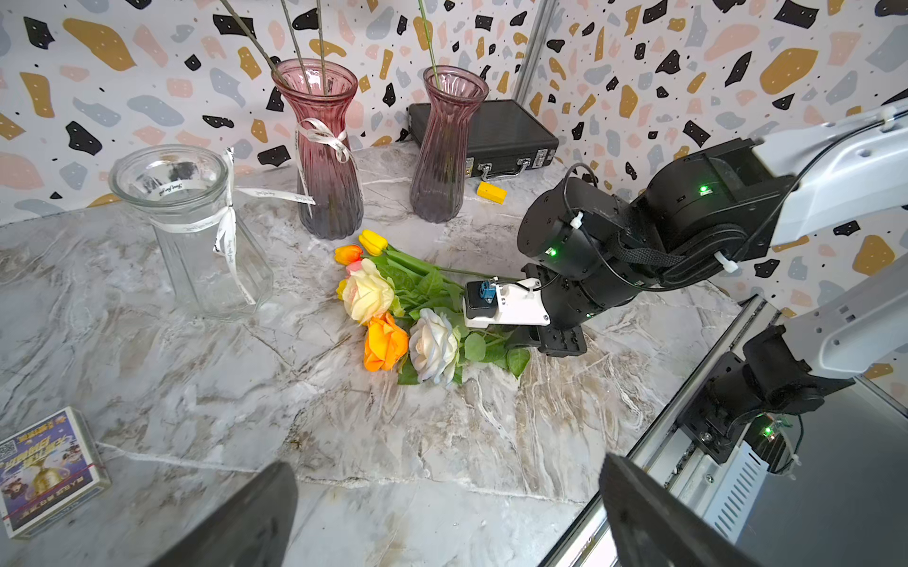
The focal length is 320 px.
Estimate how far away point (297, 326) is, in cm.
42.9
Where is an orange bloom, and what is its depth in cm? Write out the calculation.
Pixel: (386, 337)
Edge pixels: (365, 342), (407, 342)
Size in pixels = 407 − 365 = 42 px
Actual size ≈ 5.1 cm
Depth = focal length × actual size ÷ size in pixels = 320 × 5.1 ÷ 42 = 38.9 cm
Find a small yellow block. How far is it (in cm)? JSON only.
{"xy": [487, 192], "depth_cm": 65.5}
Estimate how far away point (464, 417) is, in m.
0.405
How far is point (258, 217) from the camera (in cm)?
51.9
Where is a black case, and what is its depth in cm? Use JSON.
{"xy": [509, 138], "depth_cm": 69.7}
